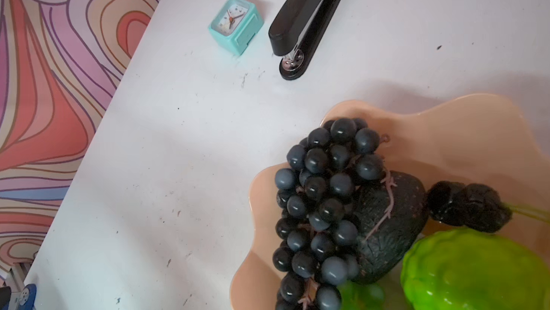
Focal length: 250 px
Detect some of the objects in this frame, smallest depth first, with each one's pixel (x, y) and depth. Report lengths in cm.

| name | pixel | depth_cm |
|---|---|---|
| dark wrinkled fruit | [483, 210] | 15.8 |
| dark wrinkled fruit | [330, 210] | 17.6 |
| dark wrinkled fruit | [369, 167] | 17.8 |
| dark wrinkled fruit | [292, 286] | 18.2 |
| dark wrinkled fruit | [315, 187] | 18.2 |
| dark wrinkled fruit | [366, 140] | 18.3 |
| dark wrinkled fruit | [340, 155] | 18.4 |
| dark wrinkled fruit | [316, 161] | 18.5 |
| dark wrinkled fruit | [443, 207] | 18.5 |
| dark wrinkled fruit | [343, 130] | 18.7 |
| dark wrinkled fruit | [377, 255] | 18.8 |
| dark wrinkled fruit | [320, 137] | 19.4 |
| dark wrinkled fruit | [295, 156] | 19.9 |
| dark wrinkled fruit | [282, 257] | 19.9 |

